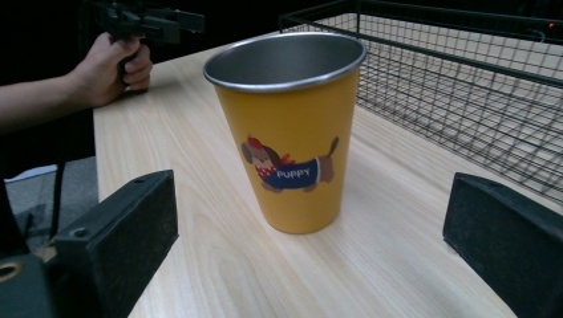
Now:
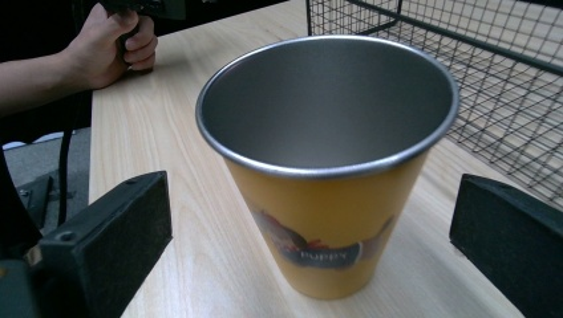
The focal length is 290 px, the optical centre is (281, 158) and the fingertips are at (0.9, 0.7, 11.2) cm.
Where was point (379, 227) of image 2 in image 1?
[329, 145]
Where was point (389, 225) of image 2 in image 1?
[337, 148]
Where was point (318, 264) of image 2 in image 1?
[290, 184]
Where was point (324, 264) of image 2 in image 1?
[295, 183]
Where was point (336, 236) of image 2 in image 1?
[300, 151]
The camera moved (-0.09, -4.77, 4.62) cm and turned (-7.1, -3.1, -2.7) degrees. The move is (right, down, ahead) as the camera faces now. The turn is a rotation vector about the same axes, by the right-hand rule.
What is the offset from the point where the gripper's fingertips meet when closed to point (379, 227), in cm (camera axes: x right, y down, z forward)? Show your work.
In image 1: (329, 145)
Lens distortion: small
With the camera's turn undone = (329, 145) rotated by (7.1, 3.1, 2.7) degrees = (347, 111)
Disparity in y = 111 − 227 = -116 px
Pixels from centre = 111 − 158 = -47 px
Depth = (focal length × move down − pixels from centre × move ahead) ÷ disparity = (290 × (-4.77) − (-47) × 4.62) ÷ (-116) = (-1383.3 − (-217.14)) ÷ (-116) = -1166.16 ÷ (-116) = 10.1 cm
Right of the camera = (x − centre x) × depth ÷ focal length = (379 − 281) × 10.1 ÷ 290 = 3.4 cm
Down from the camera = (y − centre y) × depth ÷ focal length = (227 − 158) × 10.1 ÷ 290 = 2.4 cm
Offset = (right, down, depth) − fingertips = (3.4, 2.4, 10.1) − (0.9, 0.7, 11.2) = (2.5, 1.7, -1.1) cm
Is that point where the fingertips would close? maybe
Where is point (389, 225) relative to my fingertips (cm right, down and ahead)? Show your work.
In image 1: (337, 148)
Lens distortion: small
With the camera's turn undone = (337, 148) rotated by (7.1, 3.1, 2.7) degrees = (356, 114)
Disparity in y = 114 − 225 = -111 px
Pixels from centre = 114 − 158 = -44 px
Depth = (focal length × move down − pixels from centre × move ahead) ÷ disparity = (290 × (-4.77) − (-44) × 4.62) ÷ (-111) = (-1383.3 − (-203.28)) ÷ (-111) = -1180.02 ÷ (-111) = 10.6 cm
Right of the camera = (x − centre x) × depth ÷ focal length = (389 − 281) × 10.6 ÷ 290 = 3.9 cm
Down from the camera = (y − centre y) × depth ÷ focal length = (225 − 158) × 10.6 ÷ 290 = 2.4 cm
Offset = (right, down, depth) − fingertips = (3.9, 2.4, 10.6) − (0.9, 0.7, 11.2) = (3.0, 1.7, -0.6) cm
Is that point where the fingertips would close? maybe
